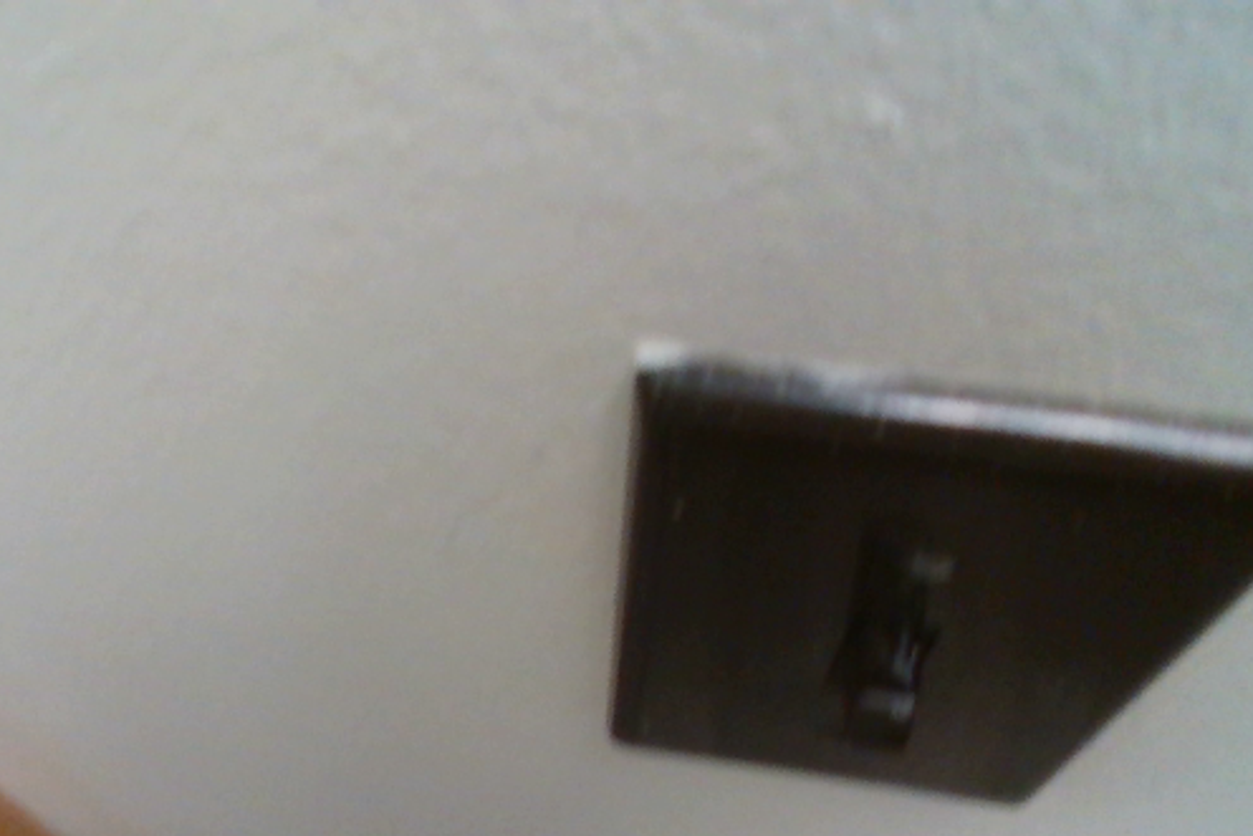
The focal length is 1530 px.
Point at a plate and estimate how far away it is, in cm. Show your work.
Position in the image: (741, 582)
Endpoints: (628, 546), (1205, 630)
Size in pixels = sqrt((1205 - 628)^2 + (630 - 546)^2) = 583 px
Real size ≈ 6.0 cm
Distance = focal length * real size / size in pixels = 1530 * 6.0 / 583 = 15.7 cm
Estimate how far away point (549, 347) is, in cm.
13.9
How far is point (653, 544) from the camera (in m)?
0.162
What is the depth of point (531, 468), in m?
0.161
